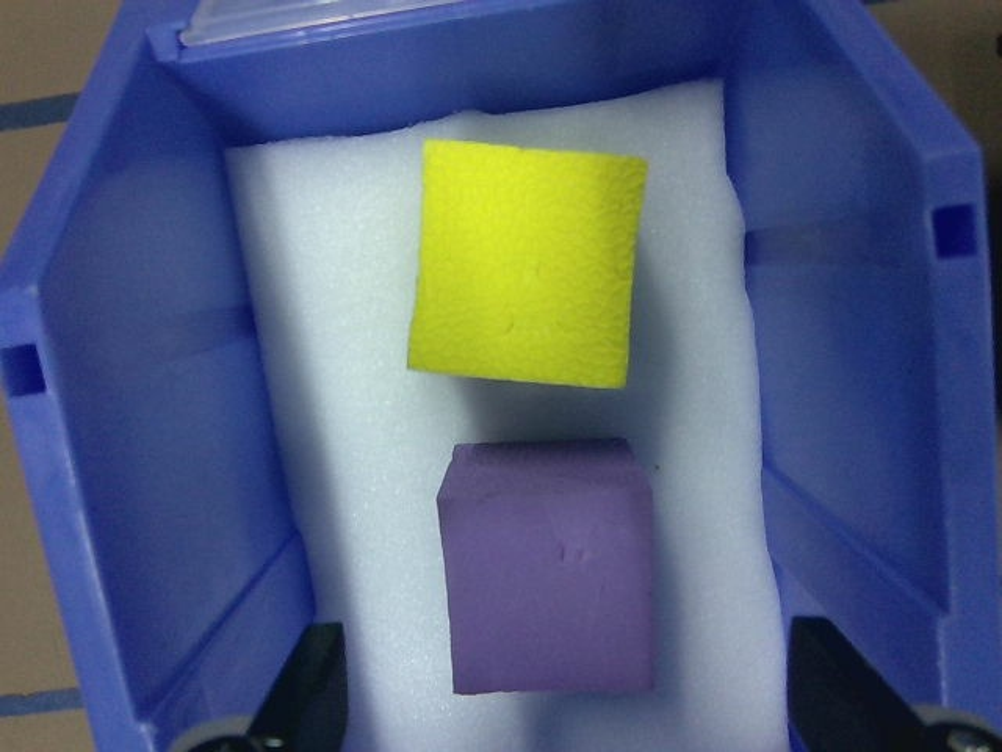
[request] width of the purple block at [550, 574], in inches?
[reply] 2.3
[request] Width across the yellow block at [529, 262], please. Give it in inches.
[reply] 2.2
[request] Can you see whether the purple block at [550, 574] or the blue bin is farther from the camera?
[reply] purple block
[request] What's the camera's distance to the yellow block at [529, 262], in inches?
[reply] 7.5
